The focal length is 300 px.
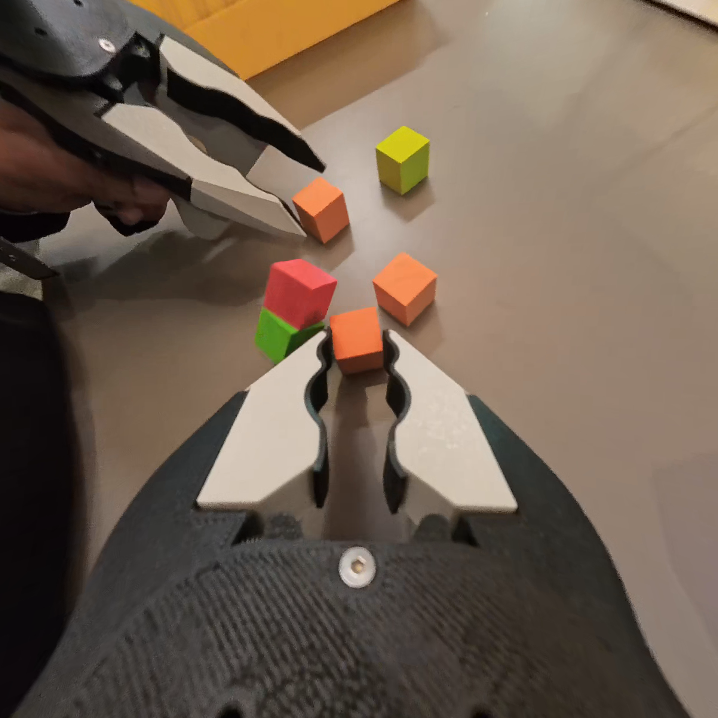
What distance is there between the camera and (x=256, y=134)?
0.190 m

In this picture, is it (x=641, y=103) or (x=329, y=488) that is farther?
(x=641, y=103)

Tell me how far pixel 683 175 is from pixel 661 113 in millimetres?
57

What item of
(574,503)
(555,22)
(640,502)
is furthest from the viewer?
(555,22)

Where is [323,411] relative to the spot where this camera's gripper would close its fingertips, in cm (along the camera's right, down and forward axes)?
(-2.0, 4.4, 1.9)

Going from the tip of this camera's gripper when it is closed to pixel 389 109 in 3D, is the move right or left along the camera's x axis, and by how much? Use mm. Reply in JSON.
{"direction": "right", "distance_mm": 25}

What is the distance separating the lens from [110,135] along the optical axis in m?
0.134

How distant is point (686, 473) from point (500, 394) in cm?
8.1

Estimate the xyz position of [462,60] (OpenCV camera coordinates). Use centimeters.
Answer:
(8.8, -25.4, 25.6)

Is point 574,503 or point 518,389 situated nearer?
point 574,503

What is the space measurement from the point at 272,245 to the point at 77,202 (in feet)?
0.400

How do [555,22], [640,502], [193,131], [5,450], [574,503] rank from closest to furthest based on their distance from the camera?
[574,503] → [640,502] → [5,450] → [193,131] → [555,22]

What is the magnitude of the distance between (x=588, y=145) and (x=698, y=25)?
0.143 meters

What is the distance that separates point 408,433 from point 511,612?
40 mm

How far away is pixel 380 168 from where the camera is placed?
214 millimetres

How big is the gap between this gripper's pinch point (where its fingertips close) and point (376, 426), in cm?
5.3

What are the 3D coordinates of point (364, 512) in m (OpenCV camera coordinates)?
(0.003, 0.076, 0.150)

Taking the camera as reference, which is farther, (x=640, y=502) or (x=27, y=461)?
(x=27, y=461)

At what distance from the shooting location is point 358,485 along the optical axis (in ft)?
0.507

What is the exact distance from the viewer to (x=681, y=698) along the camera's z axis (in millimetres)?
109

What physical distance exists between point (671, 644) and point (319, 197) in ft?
0.885

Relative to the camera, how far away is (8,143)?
0.493 ft

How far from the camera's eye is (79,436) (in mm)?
193

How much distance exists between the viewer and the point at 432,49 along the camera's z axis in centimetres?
26.9

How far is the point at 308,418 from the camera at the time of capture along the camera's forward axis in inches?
3.30

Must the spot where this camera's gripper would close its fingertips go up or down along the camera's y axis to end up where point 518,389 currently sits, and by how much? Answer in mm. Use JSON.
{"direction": "down", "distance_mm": 30}

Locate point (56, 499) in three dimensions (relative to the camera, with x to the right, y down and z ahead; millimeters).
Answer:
(-174, 81, 173)
